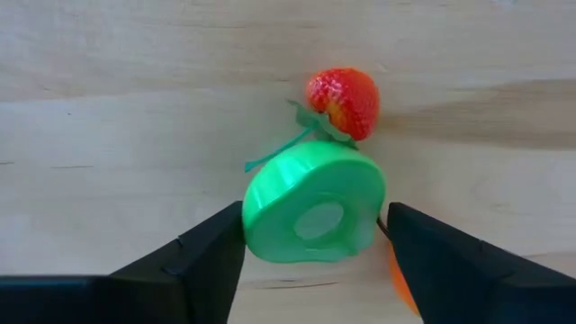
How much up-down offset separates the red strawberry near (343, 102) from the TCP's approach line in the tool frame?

0.042 metres up relative to the gripper axis.

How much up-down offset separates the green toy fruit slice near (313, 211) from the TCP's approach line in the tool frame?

0.008 metres up relative to the gripper axis.

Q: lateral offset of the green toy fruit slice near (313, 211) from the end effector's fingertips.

0.002 metres left, approximately.

